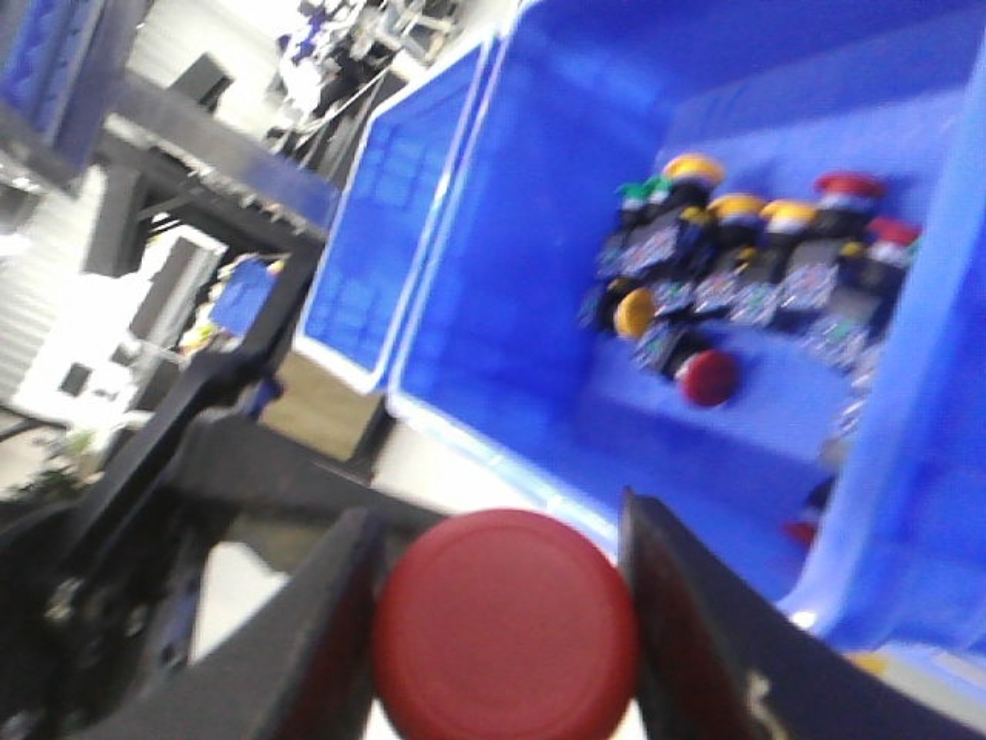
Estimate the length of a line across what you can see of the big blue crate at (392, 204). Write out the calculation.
True size ≈ 33.1 cm
Edge pixels: (335, 372), (437, 75)
Apparent size = sqrt((437 - 335)^2 + (372 - 75)^2) = 314 px
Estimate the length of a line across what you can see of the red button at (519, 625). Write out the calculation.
True size ≈ 3.4 cm
Edge pixels: (375, 625), (635, 625)
Apparent size = 635 - 375 = 260 px
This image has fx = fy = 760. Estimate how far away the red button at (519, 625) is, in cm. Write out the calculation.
Distance from the camera = focal length * true size / apparent size = 760 * 3.4 / 260 = 9.9 cm
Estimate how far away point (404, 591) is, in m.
0.100
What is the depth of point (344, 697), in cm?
8.8
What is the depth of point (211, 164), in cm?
100.8
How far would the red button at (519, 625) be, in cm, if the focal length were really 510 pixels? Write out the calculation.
Distance from the camera = focal length * true size / apparent size = 510 * 3.4 / 260 = 6.7 cm
